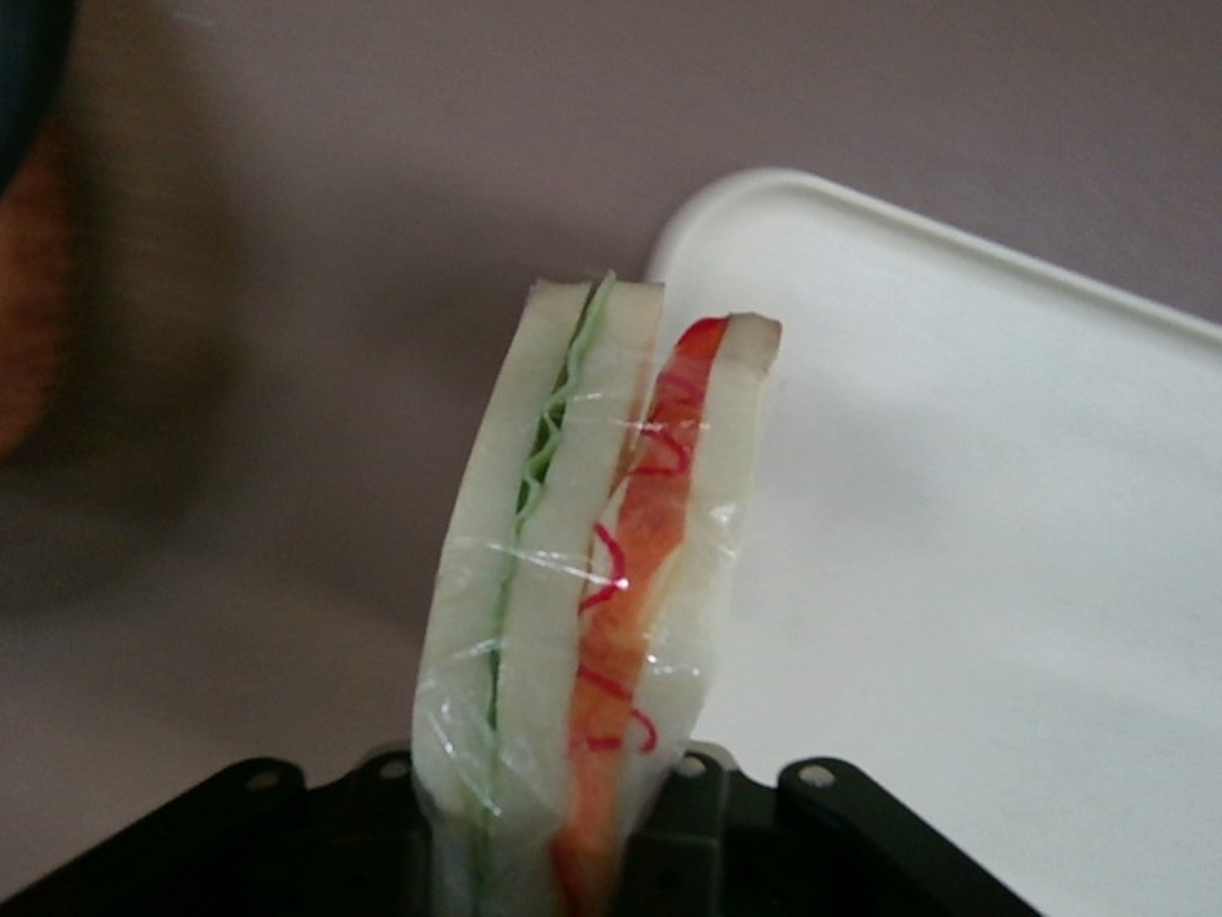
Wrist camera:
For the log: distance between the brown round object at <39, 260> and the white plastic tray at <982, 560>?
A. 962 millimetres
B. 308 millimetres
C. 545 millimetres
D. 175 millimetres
B. 308 millimetres
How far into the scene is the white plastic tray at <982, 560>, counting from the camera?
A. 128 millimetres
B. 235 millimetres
B. 235 millimetres
